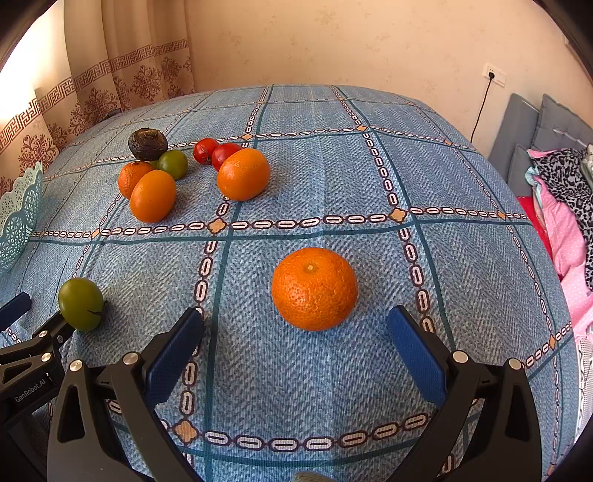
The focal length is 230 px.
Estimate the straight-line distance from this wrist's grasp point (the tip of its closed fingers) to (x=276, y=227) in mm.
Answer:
53

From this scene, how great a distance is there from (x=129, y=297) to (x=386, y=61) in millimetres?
1159

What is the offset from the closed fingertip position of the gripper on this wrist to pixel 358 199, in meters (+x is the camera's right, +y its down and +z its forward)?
(0.046, -0.070, 0.032)

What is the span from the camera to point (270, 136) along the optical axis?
22.4cm

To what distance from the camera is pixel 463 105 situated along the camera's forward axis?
77.5 cm

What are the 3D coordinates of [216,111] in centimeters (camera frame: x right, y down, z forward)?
(-11.3, -19.5, 28.1)

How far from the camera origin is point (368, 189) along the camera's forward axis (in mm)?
168

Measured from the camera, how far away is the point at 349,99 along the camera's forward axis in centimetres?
30.0

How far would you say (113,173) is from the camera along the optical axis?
0.668 ft

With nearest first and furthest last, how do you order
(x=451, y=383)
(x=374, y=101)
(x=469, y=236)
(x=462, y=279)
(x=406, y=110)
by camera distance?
(x=451, y=383), (x=462, y=279), (x=469, y=236), (x=406, y=110), (x=374, y=101)

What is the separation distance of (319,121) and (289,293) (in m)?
0.225

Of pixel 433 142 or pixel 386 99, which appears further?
pixel 386 99

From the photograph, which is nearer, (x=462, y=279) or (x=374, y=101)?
(x=462, y=279)

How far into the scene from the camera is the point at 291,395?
88 millimetres

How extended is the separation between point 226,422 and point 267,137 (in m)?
0.243

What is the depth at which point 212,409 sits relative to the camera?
8.3 centimetres

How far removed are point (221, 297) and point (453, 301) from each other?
0.436ft

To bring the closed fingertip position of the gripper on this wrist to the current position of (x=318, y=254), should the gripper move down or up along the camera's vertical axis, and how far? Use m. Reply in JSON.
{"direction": "up", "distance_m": 0.032}

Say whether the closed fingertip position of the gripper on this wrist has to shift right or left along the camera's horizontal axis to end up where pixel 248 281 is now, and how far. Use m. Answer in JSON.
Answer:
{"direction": "left", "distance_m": 0.027}

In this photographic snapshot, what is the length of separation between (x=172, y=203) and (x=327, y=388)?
158 mm

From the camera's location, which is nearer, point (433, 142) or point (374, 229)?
point (374, 229)

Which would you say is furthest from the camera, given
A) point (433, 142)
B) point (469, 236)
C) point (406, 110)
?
point (406, 110)

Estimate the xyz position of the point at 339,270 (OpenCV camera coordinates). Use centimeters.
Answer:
(1.9, 1.0, 9.4)

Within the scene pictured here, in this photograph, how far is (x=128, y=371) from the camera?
0.173 ft

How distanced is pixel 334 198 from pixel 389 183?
50 mm

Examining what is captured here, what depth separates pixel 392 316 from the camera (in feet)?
0.325

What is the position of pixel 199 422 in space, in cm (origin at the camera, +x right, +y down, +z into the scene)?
(-4.5, 8.4, 7.7)
